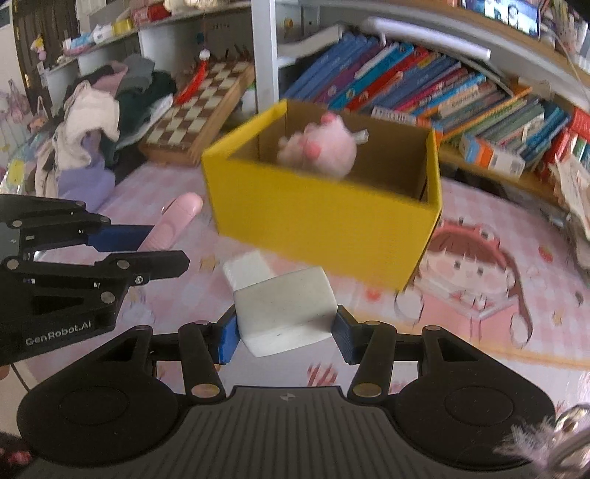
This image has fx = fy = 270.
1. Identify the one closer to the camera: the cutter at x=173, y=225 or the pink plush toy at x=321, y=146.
the cutter
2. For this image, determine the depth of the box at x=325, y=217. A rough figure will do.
about 25 cm
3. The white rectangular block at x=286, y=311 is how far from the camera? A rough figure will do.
about 12 cm
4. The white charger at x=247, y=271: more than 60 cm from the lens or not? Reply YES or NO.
NO
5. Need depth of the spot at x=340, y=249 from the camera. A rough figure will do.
about 27 cm
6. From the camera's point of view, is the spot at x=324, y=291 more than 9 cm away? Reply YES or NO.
YES
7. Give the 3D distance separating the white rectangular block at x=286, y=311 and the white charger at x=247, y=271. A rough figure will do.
about 16 cm
